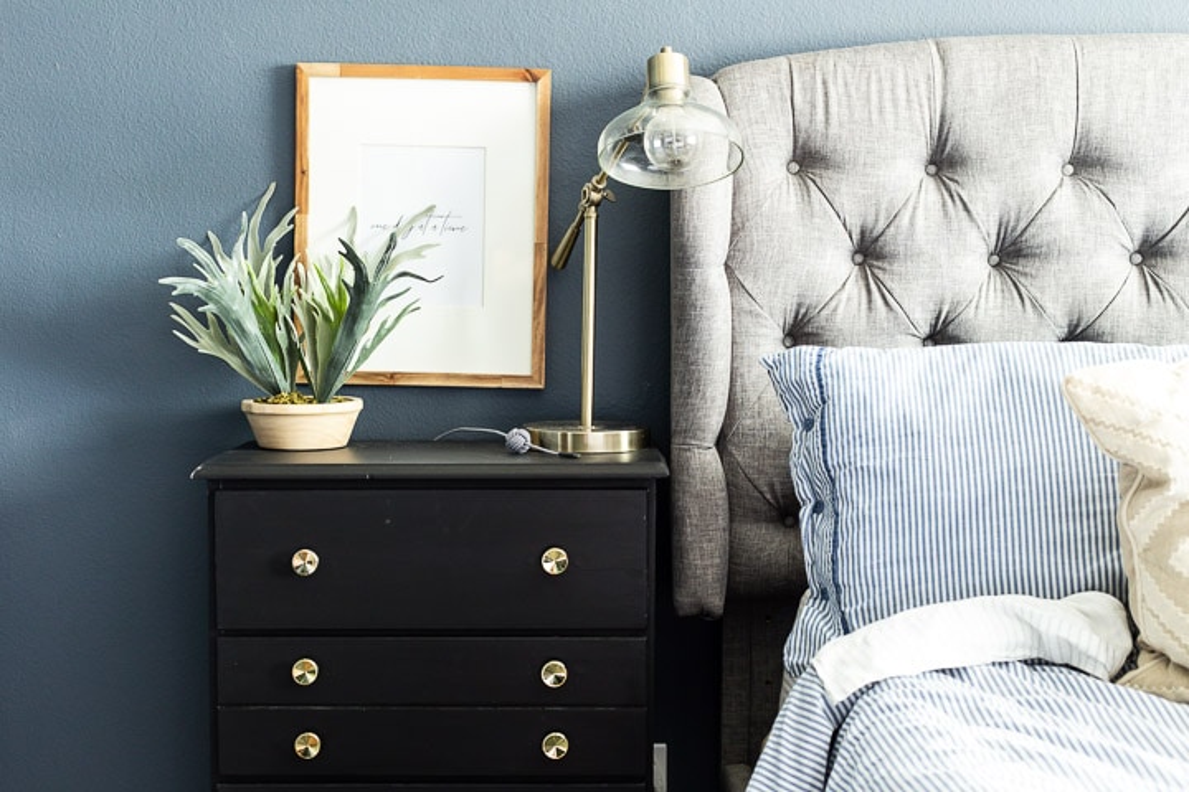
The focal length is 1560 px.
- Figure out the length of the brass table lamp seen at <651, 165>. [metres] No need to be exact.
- ~0.5 m
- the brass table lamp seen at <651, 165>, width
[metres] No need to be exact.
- ~0.2 m
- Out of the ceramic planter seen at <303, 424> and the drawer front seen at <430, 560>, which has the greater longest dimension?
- The drawer front
